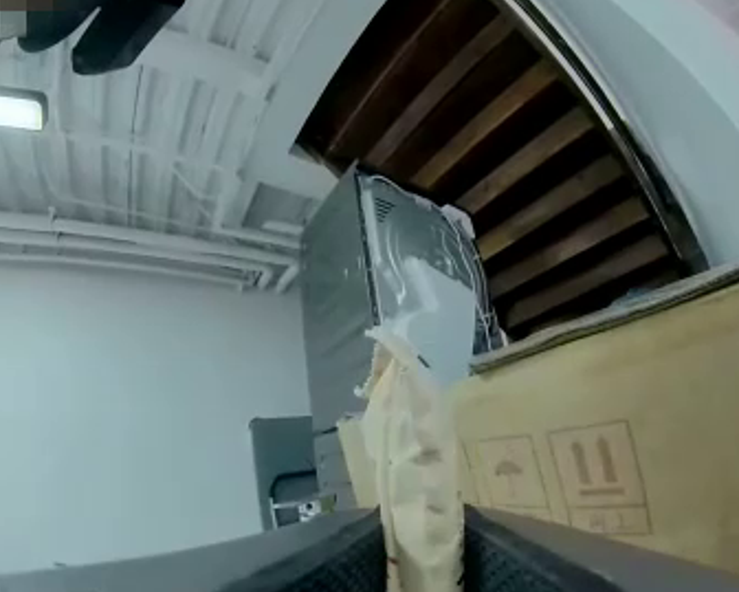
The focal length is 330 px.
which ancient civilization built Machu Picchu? the Inca
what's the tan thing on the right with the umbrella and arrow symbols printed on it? It's a cardboard box with shipping symbols on it.
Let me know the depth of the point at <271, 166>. 1.93 m
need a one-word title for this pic Indoors
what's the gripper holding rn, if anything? a crumpled cream-colored wrapper or bag
